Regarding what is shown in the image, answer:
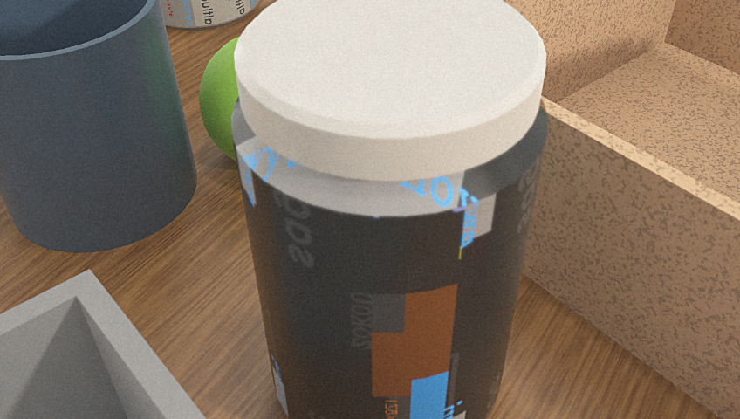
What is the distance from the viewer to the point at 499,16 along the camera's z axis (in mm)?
178

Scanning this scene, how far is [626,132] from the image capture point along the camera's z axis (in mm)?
353

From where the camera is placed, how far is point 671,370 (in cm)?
24.9

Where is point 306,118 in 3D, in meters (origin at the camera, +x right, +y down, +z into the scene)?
(-0.013, -0.018, 0.149)

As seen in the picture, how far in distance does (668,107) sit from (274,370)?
248 millimetres

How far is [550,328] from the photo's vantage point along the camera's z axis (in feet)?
0.883

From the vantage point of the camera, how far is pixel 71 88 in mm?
252

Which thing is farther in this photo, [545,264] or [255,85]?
[545,264]

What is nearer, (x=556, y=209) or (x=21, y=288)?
(x=556, y=209)

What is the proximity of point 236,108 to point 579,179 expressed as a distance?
4.71 inches

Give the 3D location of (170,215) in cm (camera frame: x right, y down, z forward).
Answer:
(-8.5, 0.2, 31.1)

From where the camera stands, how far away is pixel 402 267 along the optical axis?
6.51 inches

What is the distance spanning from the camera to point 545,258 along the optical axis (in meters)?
0.275

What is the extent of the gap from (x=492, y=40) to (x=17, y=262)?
0.727 feet

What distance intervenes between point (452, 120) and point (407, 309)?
0.168 feet

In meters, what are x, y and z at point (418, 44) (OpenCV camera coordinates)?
(0.011, -0.038, 0.168)

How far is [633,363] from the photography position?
0.257 metres

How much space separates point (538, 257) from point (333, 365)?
113 millimetres

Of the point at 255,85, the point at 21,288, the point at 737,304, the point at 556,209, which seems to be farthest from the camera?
the point at 21,288

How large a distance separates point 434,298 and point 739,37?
29.3cm

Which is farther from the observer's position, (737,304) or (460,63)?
(737,304)

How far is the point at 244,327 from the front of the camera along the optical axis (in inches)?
10.66

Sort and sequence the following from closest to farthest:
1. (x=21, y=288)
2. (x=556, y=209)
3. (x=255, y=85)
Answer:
(x=255, y=85) → (x=556, y=209) → (x=21, y=288)
